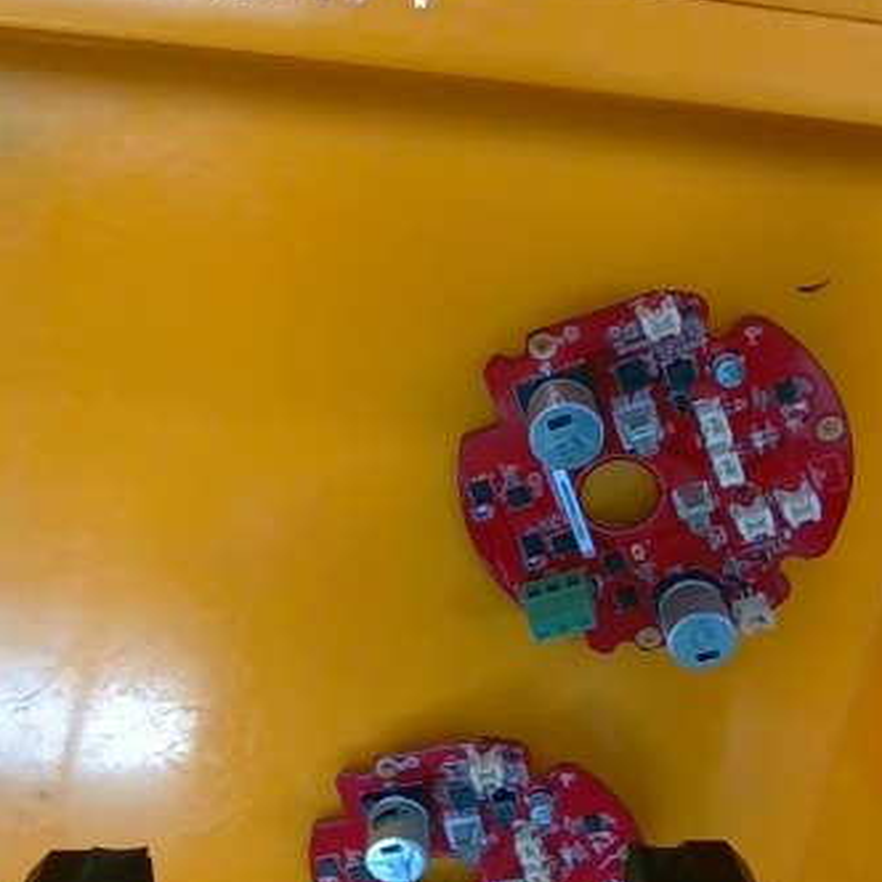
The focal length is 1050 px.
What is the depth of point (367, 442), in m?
0.246
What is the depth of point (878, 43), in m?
0.161
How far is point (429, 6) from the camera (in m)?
0.154
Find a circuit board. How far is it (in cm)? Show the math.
Position in the image: (747, 450)
Opposite edges: (464, 496), (850, 441)
Size in the image = sqrt((850 - 464)^2 + (496 - 441)^2) = 390 px
Real size ≈ 9.0 cm
Depth = focal length * real size / size in the image = 1050 * 9.0 / 390 = 24.2 cm
